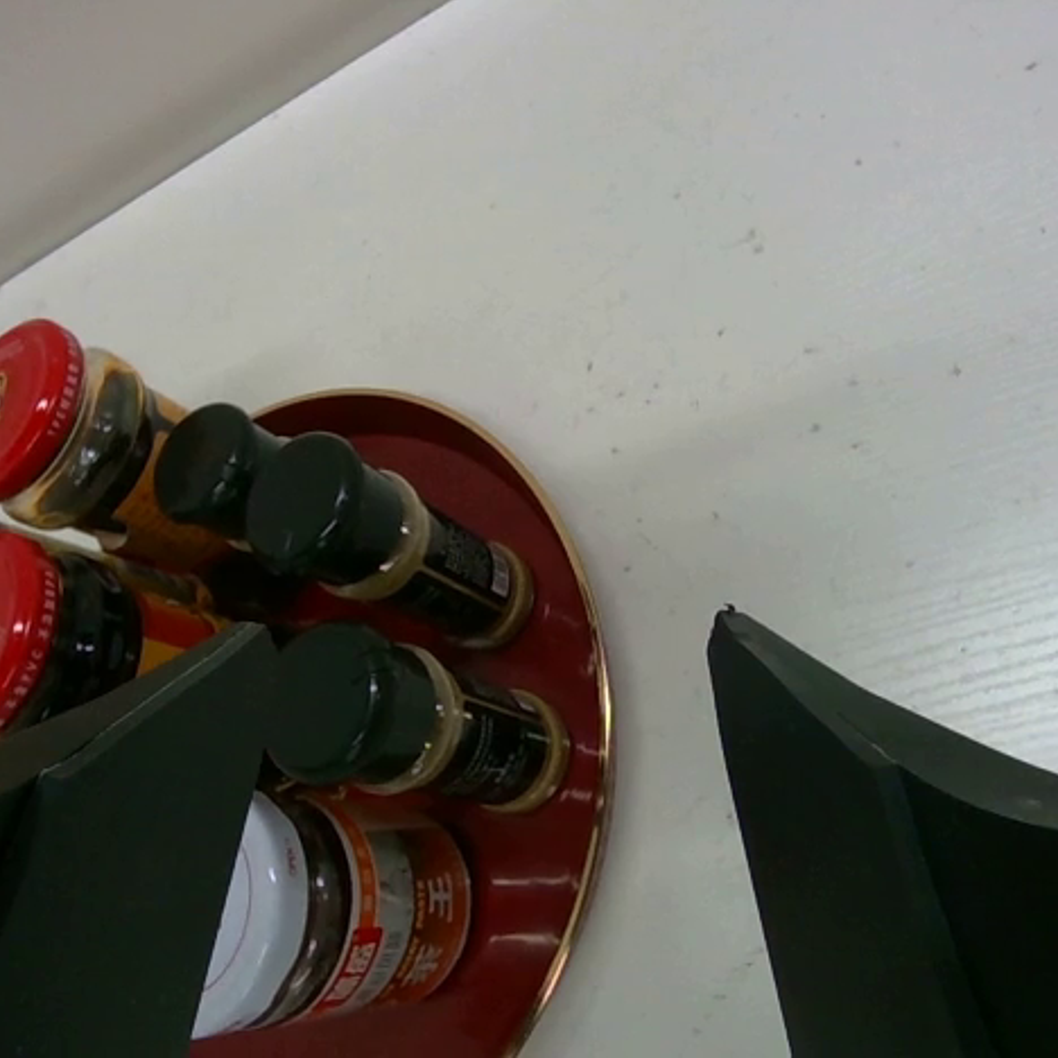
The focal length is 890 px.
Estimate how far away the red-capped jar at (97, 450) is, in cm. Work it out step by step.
Real span ≈ 5.8 cm
Edge pixels: (68, 526), (130, 368)
Span in the image = √((130 − 68)² + (526 − 368)²) = 170 px
Distance = focal length × real span ÷ span in the image = 890 × 5.8 ÷ 170 = 30.4 cm
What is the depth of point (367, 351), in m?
0.418
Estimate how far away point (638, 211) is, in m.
0.365
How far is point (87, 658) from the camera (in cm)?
25.6
